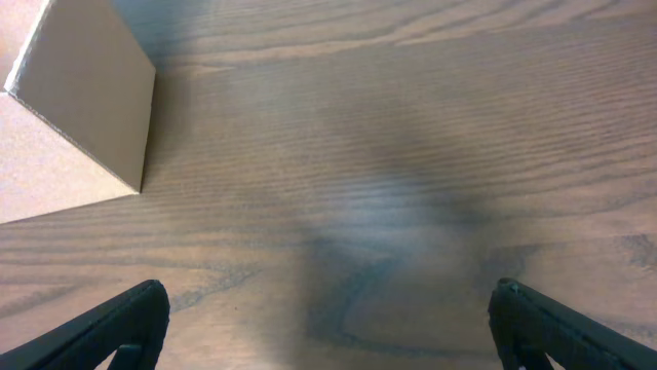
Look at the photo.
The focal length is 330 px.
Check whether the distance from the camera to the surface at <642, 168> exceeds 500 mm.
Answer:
Nope.
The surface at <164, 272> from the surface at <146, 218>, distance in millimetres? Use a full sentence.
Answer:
Measured in 3D, the distance from the surface at <164, 272> to the surface at <146, 218> is 44 mm.
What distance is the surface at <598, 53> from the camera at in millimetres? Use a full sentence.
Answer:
The picture puts the surface at <598, 53> at a depth of 247 mm.
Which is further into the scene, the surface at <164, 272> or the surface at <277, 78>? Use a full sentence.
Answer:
Of the surface at <164, 272> and the surface at <277, 78>, the more remote from the camera is the surface at <277, 78>.
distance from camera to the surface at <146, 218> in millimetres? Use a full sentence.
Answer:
From where the picture was taken, the surface at <146, 218> is about 224 mm away.
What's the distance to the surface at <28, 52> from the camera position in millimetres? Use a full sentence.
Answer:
From the lens, the surface at <28, 52> is about 161 mm away.
